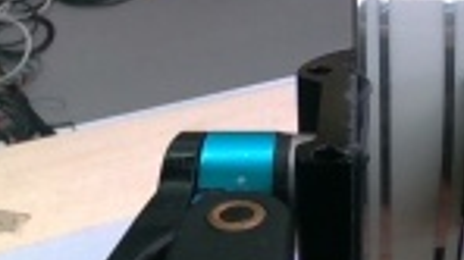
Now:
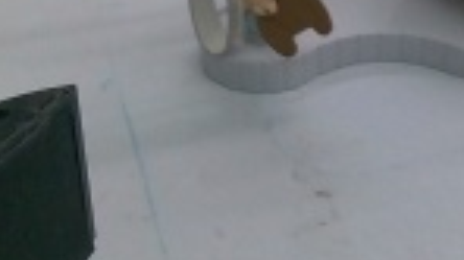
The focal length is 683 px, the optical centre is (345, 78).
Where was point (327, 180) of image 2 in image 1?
out of view
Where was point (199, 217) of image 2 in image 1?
out of view
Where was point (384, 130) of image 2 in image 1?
out of view
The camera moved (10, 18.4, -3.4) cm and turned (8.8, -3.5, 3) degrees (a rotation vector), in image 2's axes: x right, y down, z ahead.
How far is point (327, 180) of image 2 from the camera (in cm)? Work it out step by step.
In image 1: out of view, so can't triangulate
Depth by eye ≈ 26.3 cm
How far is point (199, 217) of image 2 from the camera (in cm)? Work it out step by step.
In image 1: out of view, so can't triangulate
Depth by eye ≈ 24.5 cm
